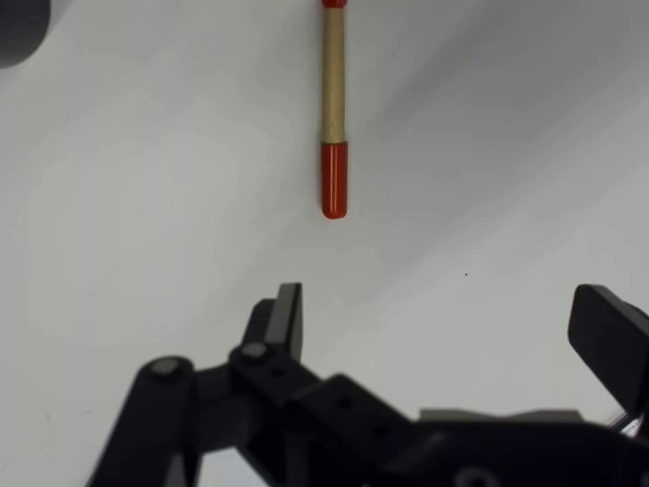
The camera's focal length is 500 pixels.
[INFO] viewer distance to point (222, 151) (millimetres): 311
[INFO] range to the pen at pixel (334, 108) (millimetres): 295
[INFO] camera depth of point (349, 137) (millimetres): 310
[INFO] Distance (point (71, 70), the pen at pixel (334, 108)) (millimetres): 153
